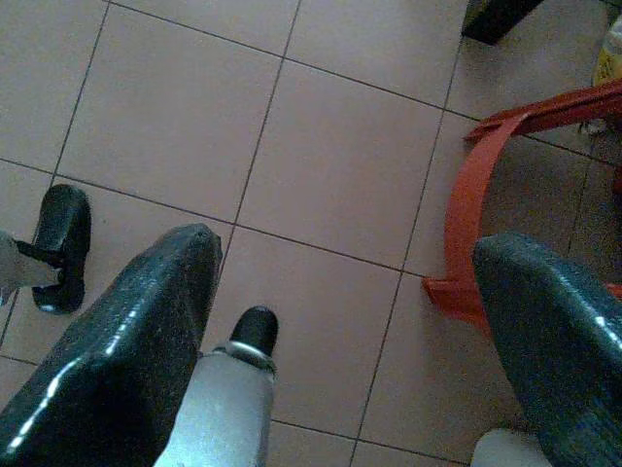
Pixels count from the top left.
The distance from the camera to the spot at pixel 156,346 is 6.4 centimeters.
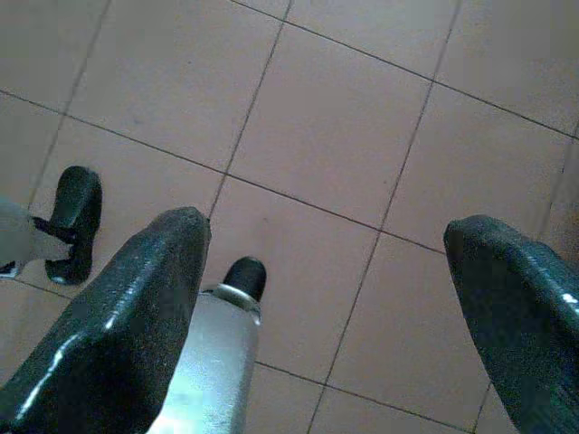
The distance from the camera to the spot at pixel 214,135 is 64.7 centimeters.
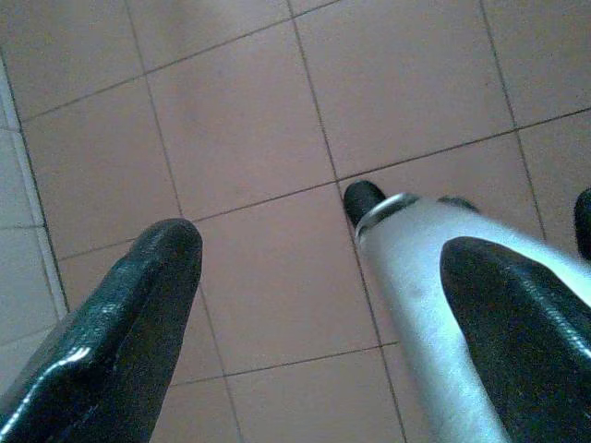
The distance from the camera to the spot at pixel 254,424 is 70.9 centimeters.
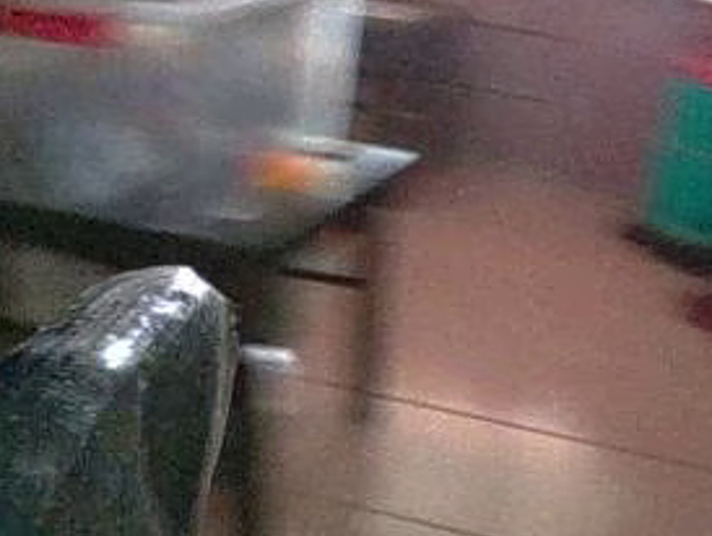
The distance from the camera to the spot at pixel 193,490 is 8.9 centimeters.
